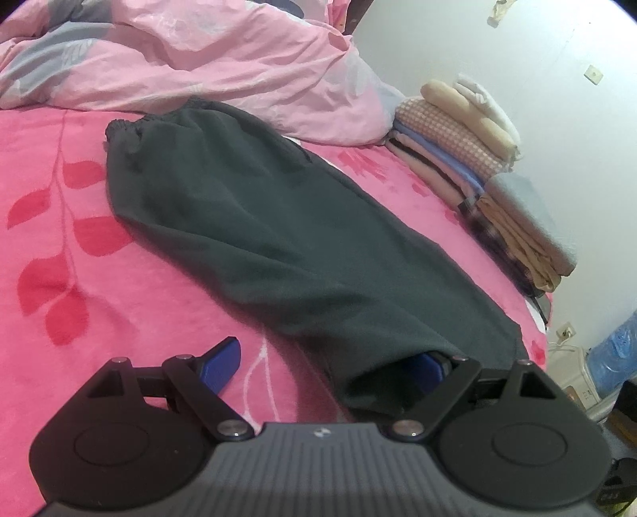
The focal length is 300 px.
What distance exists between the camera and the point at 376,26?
1253 mm

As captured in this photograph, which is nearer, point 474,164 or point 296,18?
point 296,18

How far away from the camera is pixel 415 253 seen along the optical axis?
0.31 m

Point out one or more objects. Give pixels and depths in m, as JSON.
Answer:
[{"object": "pink floral blanket", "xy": [71, 247], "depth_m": 0.151}, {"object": "crumpled pink duvet", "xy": [198, 59], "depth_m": 0.322}]

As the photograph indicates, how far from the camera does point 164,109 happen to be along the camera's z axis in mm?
292

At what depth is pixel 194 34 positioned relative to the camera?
0.29 m

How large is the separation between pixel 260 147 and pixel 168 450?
29.9 cm

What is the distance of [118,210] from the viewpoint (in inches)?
7.34

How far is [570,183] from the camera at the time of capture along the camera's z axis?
0.95 meters

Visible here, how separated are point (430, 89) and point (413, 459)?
64.7 centimetres

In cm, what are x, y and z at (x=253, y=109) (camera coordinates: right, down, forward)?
(-9.4, -22.8, 36.0)

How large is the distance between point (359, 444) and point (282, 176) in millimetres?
274

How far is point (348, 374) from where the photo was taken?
13.6cm

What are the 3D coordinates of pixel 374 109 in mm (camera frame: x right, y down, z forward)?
(107, -339, 540)

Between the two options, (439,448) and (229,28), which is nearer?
(439,448)

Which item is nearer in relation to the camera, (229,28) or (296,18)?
(229,28)

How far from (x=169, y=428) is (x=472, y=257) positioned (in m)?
0.48

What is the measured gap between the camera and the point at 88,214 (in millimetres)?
175
